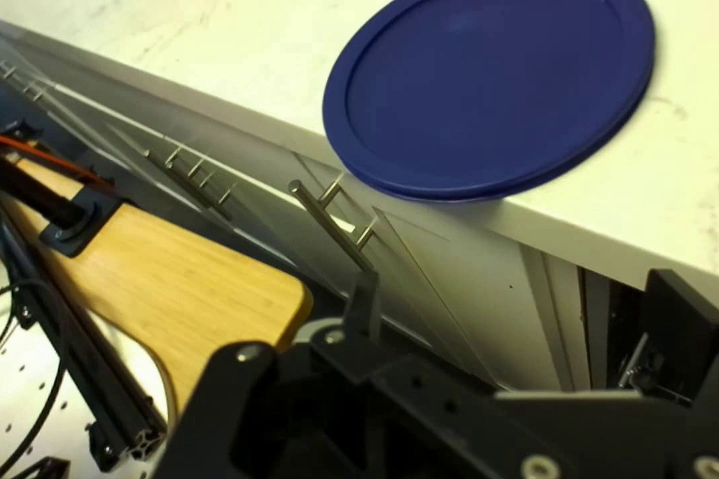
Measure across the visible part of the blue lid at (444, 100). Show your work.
Actual size ≈ 17.4 cm
Endpoints: (324, 100), (637, 100)
Size in the image = 637 - 324 = 313 px
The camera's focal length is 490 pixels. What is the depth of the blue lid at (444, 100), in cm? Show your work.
Depth = focal length * actual size / size in the image = 490 * 17.4 / 313 = 27.2 cm
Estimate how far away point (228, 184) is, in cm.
75.6
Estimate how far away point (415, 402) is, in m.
0.086
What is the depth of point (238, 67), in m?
0.366
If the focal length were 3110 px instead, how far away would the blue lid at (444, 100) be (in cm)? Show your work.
Depth = focal length * actual size / size in the image = 3110 * 17.4 / 313 = 172.9 cm
